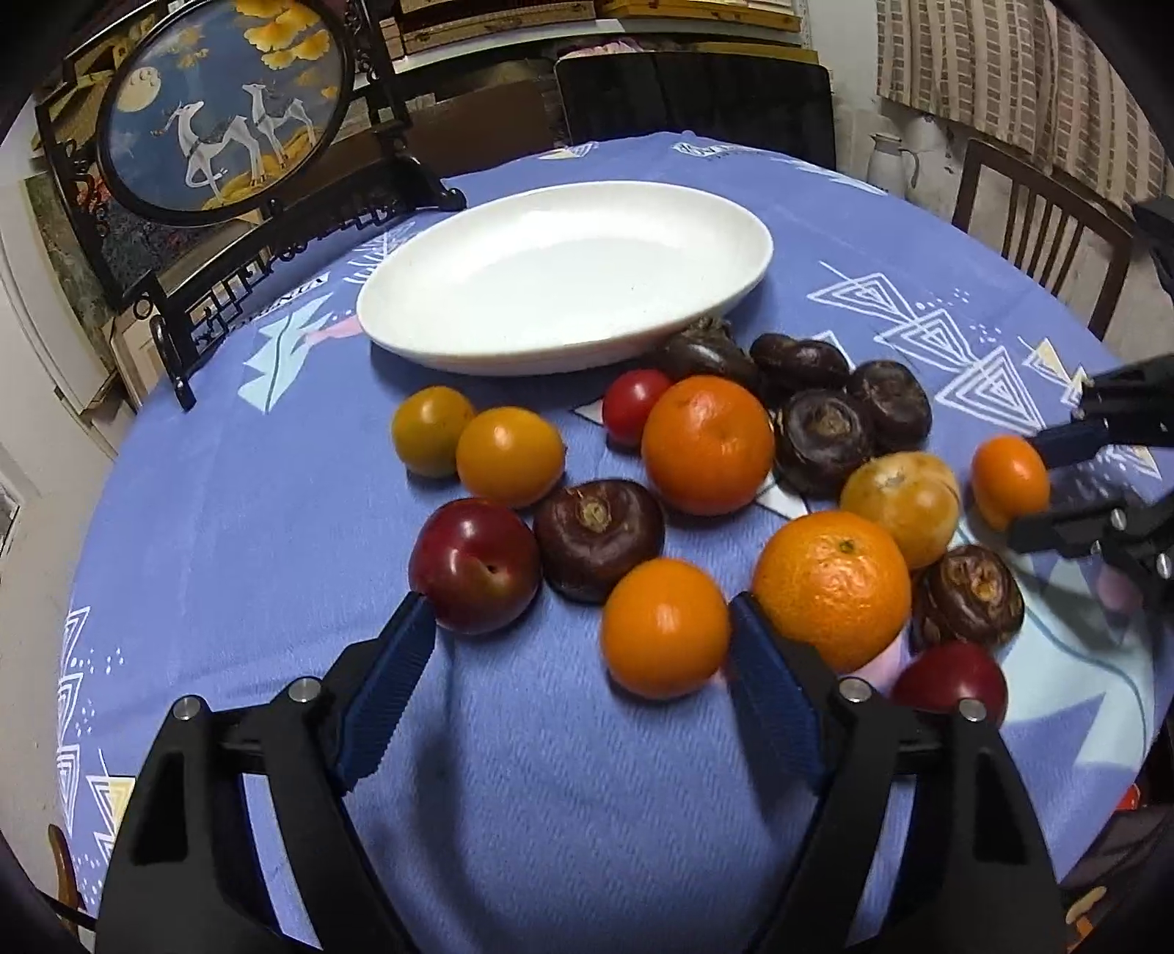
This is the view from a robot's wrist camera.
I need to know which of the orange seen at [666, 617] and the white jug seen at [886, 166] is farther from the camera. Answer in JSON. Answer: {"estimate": "white jug"}
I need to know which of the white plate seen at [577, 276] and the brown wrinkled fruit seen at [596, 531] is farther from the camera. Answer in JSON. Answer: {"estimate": "white plate"}
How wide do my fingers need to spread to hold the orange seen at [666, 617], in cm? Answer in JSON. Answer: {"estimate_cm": 3.2}
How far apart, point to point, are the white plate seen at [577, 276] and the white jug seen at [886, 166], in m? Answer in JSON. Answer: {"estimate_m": 1.406}
